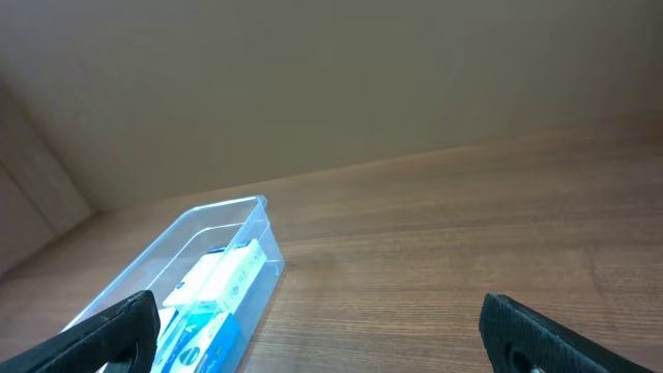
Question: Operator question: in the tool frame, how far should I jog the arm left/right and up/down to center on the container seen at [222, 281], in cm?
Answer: 11.1 left, 16.3 down

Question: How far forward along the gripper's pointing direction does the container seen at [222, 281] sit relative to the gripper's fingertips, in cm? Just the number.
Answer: 20.2

